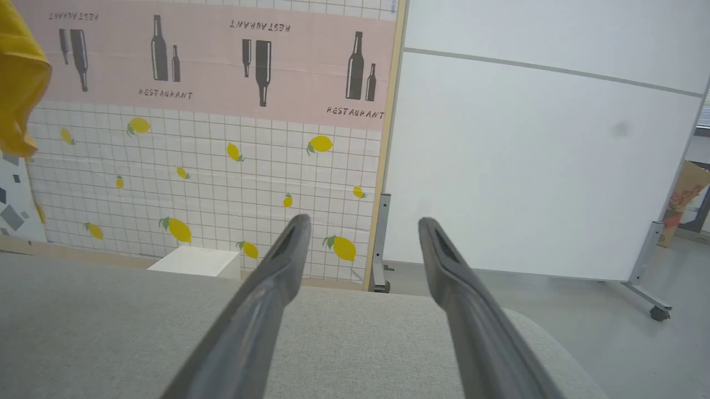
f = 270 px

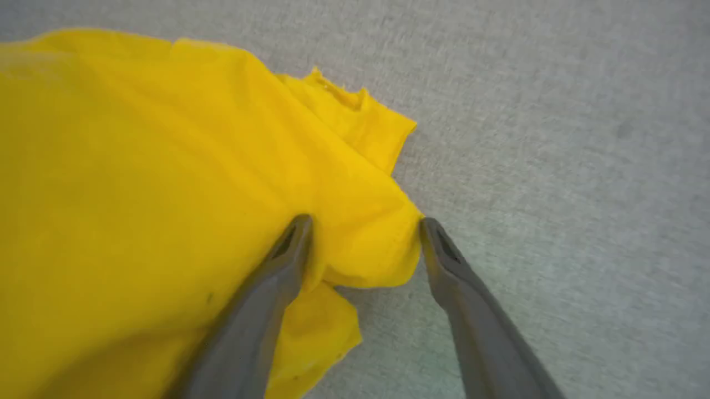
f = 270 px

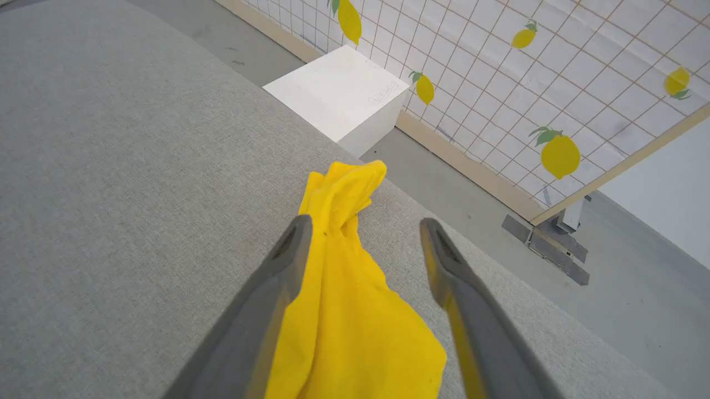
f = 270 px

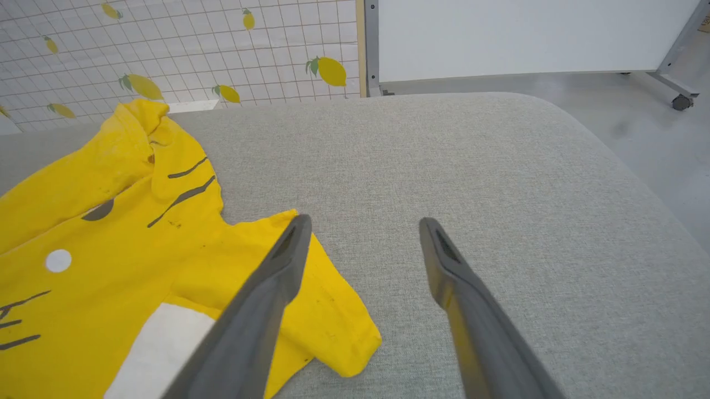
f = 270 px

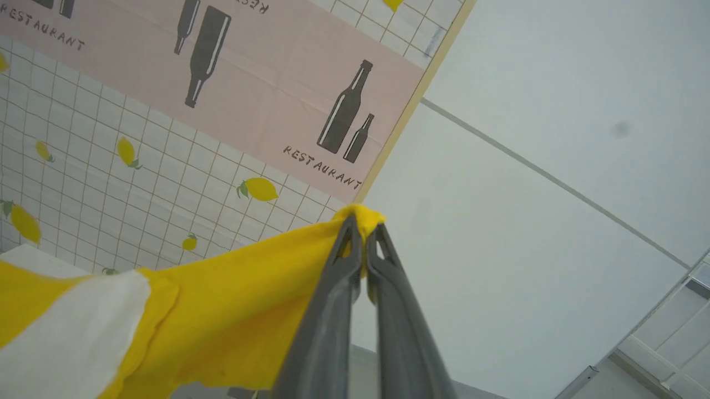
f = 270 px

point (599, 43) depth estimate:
0.665 m
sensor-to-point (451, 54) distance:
0.659 m
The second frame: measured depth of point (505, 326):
0.064 m
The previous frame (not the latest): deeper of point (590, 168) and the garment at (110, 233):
point (590, 168)
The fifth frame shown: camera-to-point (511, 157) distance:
0.757 m
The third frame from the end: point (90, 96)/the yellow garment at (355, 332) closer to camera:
the yellow garment at (355, 332)
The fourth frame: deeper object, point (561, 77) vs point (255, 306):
point (561, 77)
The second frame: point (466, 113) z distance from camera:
0.112 m
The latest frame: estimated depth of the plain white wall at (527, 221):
0.824 m
